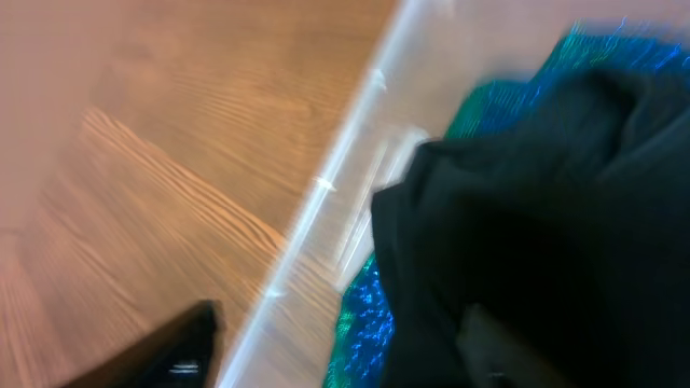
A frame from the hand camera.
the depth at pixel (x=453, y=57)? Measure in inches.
Maybe 11.5 inches.
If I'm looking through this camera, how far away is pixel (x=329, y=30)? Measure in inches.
Looks like 14.6 inches.
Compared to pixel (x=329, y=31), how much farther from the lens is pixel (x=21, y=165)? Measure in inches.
By about 8.5 inches.
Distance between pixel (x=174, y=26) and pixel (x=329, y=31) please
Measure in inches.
Estimated: 12.1 inches.
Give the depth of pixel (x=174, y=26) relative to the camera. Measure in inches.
Approximately 21.1 inches.
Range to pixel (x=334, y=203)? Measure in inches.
Close to 12.1 inches.
